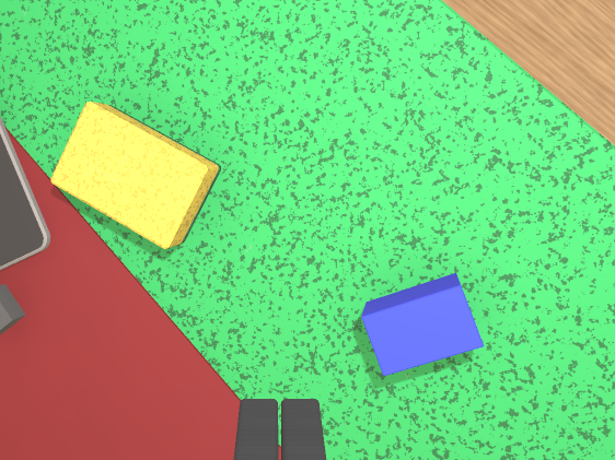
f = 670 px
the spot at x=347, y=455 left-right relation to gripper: Right
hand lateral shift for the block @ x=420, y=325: 8.6 cm to the right
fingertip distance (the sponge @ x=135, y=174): 32.4 cm
